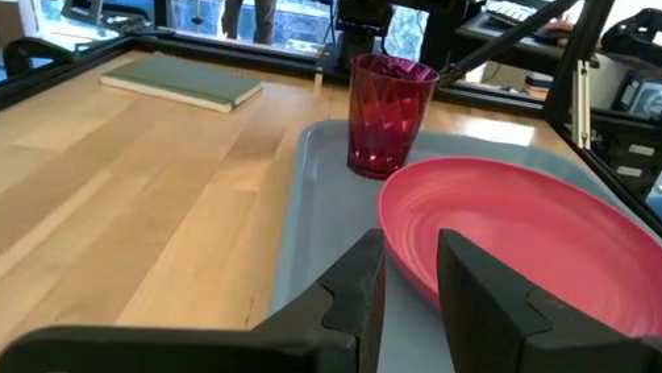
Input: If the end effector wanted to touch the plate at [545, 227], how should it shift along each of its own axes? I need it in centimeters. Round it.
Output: 17 right, 15 down and 30 forward
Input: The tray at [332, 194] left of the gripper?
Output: Yes.
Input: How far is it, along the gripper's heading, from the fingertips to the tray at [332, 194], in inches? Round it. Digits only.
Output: 12
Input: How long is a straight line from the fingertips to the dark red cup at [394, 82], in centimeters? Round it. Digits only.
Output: 31
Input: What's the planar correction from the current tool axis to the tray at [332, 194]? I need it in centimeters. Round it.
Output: 5 left and 11 down
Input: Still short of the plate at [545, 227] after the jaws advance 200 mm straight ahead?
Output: Yes.
